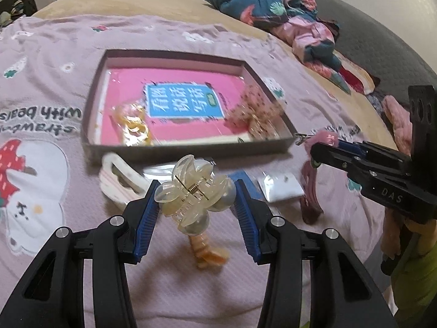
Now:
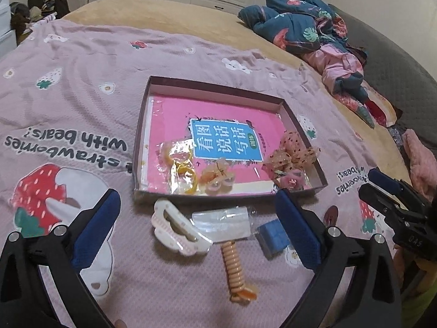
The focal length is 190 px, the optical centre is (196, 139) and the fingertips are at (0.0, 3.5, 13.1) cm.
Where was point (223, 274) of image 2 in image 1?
[184, 235]
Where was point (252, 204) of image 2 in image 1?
[210, 157]
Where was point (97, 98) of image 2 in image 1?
[57, 77]
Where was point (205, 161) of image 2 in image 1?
[160, 120]
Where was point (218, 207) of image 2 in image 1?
[172, 160]
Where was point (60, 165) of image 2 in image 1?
[20, 139]
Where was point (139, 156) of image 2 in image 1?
[92, 119]
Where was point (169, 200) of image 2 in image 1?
[117, 153]
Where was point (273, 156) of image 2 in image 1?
[235, 110]
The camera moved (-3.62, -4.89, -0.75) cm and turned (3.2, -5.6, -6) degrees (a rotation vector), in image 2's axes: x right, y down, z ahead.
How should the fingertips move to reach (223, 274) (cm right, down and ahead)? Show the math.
In image 1: (184, 235)
Lens distortion: too large to triangulate
Depth ≈ 17.4 cm
Right of the camera ≈ 3.1 cm
Down from the camera ≈ 15.2 cm
From the fingertips = (right, down, depth) - fingertips = (3.1, 15.2, 17.4) - (0.0, 3.5, 13.1) = (3.1, 11.7, 4.3) cm
Between the fingers? no
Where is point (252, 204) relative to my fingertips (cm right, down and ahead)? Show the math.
In image 1: (210, 157)
Lens distortion: too large to triangulate
Depth ≈ 22.8 cm
Right of the camera ≈ 7.2 cm
Down from the camera ≈ 8.4 cm
From the fingertips = (right, down, depth) - fingertips = (7.2, 8.4, 22.8) - (0.0, 3.5, 13.1) = (7.2, 4.9, 9.7) cm
Between the fingers? no
